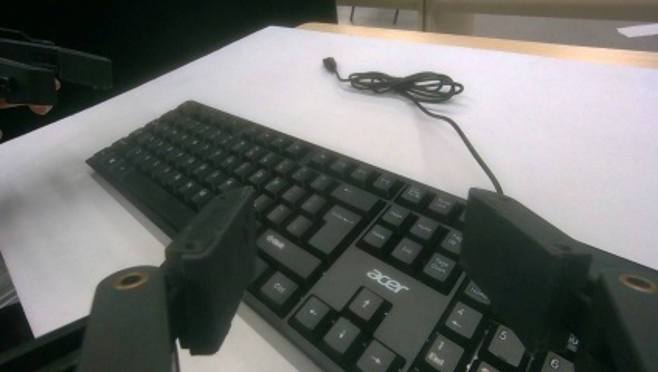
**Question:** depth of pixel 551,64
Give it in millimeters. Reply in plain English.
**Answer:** Pixel 551,64 is at a depth of 357 mm.

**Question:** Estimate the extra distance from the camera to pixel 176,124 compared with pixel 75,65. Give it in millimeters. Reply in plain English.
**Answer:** In this image, pixel 176,124 is behind pixel 75,65 by roughly 69 mm.

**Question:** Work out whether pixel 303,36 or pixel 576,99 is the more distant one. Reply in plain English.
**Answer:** Of pixel 303,36 and pixel 576,99, the camera is farther from pixel 303,36.

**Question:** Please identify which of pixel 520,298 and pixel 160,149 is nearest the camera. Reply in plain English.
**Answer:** Comparing pixel 520,298 and pixel 160,149, the smaller distance from the camera belongs to pixel 520,298.

